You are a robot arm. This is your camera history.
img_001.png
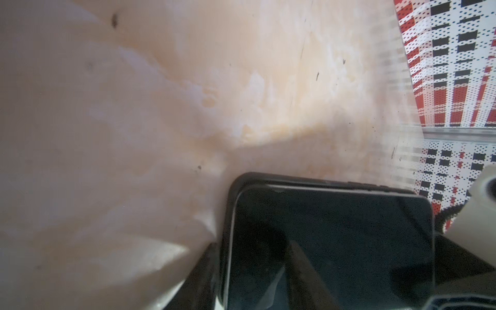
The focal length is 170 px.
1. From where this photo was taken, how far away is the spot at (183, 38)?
It's about 7.4 centimetres away.
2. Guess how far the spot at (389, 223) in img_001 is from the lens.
Its depth is about 12.2 centimetres.
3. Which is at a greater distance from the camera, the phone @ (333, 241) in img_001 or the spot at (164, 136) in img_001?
The phone @ (333, 241) in img_001 is deeper.
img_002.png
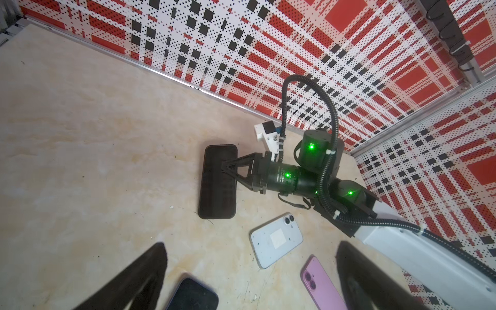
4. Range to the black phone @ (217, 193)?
Somewhere near 37.8 centimetres.
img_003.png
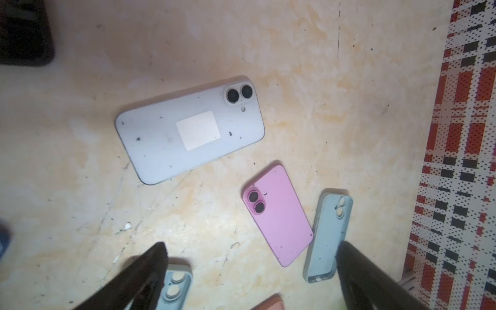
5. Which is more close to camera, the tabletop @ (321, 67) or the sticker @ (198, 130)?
Should be the sticker.
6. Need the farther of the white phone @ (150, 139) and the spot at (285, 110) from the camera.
The spot at (285, 110) lies farther out.
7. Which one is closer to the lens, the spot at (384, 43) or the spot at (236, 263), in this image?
I'd say the spot at (236, 263).
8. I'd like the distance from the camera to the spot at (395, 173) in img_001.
36.9 centimetres or so.
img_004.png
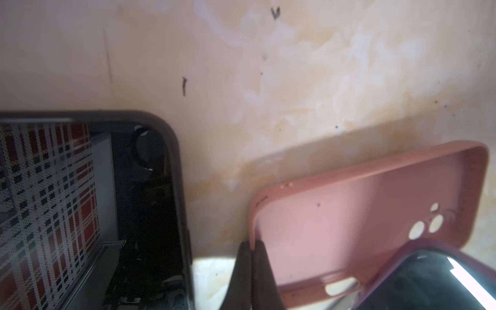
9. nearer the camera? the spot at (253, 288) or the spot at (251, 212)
Pretty sure it's the spot at (253, 288).
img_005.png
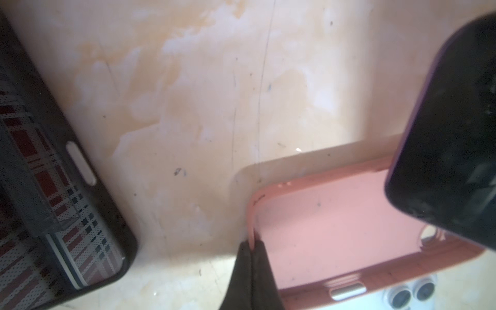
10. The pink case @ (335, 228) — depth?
That's 10.2 centimetres.
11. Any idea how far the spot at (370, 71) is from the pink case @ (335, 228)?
roughly 8.1 centimetres
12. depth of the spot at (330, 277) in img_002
Roughly 43.8 centimetres from the viewpoint.
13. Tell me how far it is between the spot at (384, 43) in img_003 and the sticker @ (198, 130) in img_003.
Approximately 35.3 centimetres.
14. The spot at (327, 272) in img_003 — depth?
Somewhere near 32.3 centimetres.
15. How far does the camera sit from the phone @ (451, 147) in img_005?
Roughly 6.0 centimetres from the viewpoint.
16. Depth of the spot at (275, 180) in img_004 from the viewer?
It's about 9.1 centimetres away.
